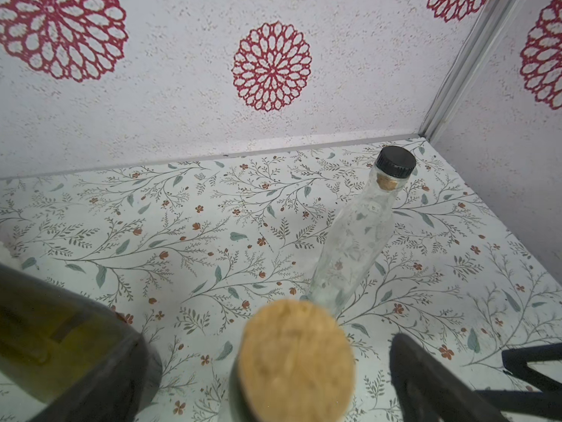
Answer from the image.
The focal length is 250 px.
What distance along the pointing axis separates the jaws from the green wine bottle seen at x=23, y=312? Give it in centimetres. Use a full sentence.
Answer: The approach-axis offset between the TCP and the green wine bottle seen at x=23, y=312 is 4.9 cm.
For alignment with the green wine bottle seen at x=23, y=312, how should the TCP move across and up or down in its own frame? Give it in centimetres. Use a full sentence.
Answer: In the tool frame, pointing the fingers straight at the green wine bottle seen at x=23, y=312 calls for a shift of 15.3 cm to the left and 4.0 cm down.
